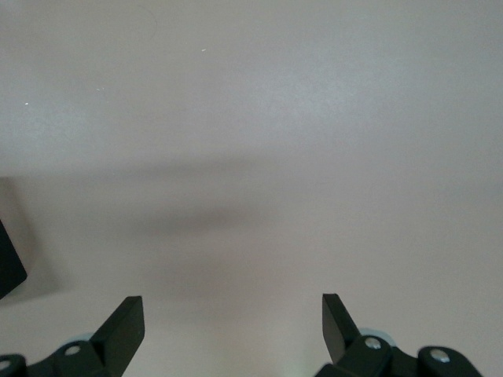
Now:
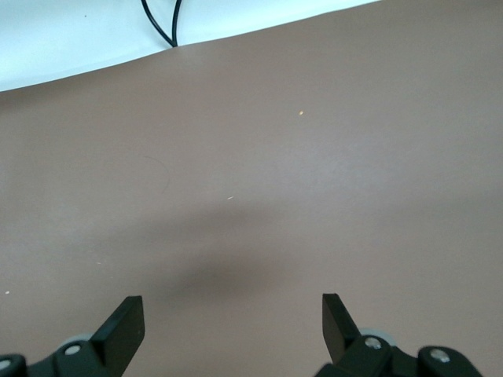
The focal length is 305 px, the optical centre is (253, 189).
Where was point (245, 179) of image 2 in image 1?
[220, 33]
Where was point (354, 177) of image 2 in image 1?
[304, 43]
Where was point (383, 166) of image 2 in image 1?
[328, 37]
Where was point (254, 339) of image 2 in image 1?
[213, 157]
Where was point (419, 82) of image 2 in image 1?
out of view
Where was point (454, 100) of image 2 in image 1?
out of view
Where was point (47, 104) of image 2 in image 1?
out of view
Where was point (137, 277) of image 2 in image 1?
[131, 102]
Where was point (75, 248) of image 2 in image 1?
[83, 73]
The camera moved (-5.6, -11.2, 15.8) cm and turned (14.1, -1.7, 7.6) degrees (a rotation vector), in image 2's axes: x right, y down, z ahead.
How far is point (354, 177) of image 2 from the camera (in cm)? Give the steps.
In image 1: (304, 43)
Lens distortion: small
Corrected for the turn = (304, 43) rotated by (-14.1, 1.7, -7.6) degrees = (295, 121)
Shift in x = 295 − 354 = -59 px
Pixels from centre = 295 − 253 = 42 px
Depth = (focal length × move right − pixels from centre × move ahead) / shift = (305 × (-5.6) − 42 × 15.8) / (-59) = (-1708 − 663.6) / (-59) = -2371.6 / (-59) = 40.2 cm
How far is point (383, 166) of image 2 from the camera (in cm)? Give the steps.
In image 1: (328, 37)
Lens distortion: small
Corrected for the turn = (328, 37) rotated by (-14.1, 1.7, -7.6) degrees = (316, 113)
Shift in x = 316 − 383 = -67 px
Pixels from centre = 316 − 253 = 63 px
Depth = (focal length × move right − pixels from centre × move ahead) / shift = (305 × (-5.6) − 63 × 15.8) / (-67) = (-1708 − 995.4) / (-67) = -2703.4 / (-67) = 40.3 cm
